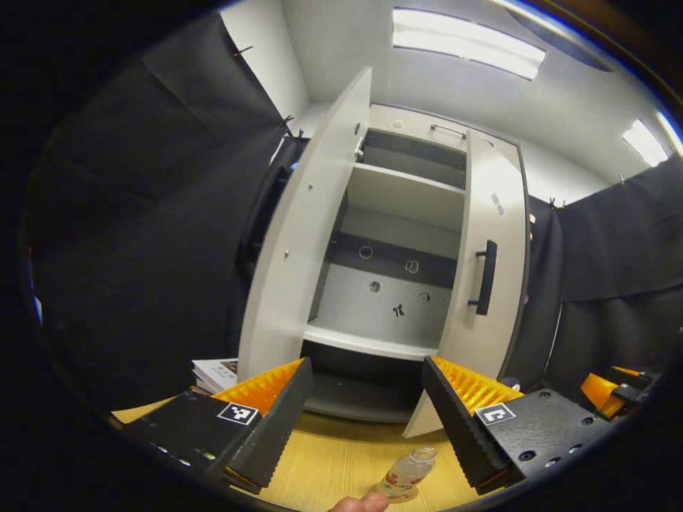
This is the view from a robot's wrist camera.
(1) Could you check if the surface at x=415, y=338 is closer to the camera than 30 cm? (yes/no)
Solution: No.
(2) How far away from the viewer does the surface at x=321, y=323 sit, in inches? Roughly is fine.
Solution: Roughly 26 in.
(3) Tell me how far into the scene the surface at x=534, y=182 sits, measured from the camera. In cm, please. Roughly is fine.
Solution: Roughly 168 cm.
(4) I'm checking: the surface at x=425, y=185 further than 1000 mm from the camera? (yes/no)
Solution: No.
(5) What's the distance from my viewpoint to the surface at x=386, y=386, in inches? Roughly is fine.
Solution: Roughly 24 in.
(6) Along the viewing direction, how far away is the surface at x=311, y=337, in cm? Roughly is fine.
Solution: Roughly 43 cm.
